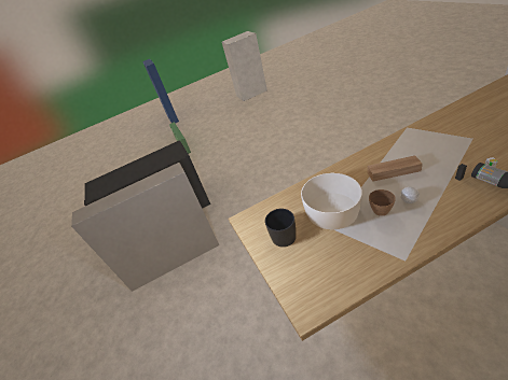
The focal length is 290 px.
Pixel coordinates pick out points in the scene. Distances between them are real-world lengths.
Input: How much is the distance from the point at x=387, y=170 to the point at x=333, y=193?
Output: 8.4 inches.
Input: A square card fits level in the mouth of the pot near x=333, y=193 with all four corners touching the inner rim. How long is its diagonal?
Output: 7.7 inches.
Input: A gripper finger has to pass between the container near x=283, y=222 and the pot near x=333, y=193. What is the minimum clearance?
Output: 2.2 inches.
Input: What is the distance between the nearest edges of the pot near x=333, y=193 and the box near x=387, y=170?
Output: 4.5 inches.
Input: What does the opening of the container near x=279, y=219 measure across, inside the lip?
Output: 3.7 inches.
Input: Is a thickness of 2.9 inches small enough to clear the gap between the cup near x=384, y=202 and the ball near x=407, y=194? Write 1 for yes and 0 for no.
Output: 0
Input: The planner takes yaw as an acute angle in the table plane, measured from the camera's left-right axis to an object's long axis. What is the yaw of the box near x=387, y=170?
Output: 5°.
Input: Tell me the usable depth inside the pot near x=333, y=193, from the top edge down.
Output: 3.7 inches.
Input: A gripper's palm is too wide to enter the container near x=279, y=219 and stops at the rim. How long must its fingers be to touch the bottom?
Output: 3.6 inches.
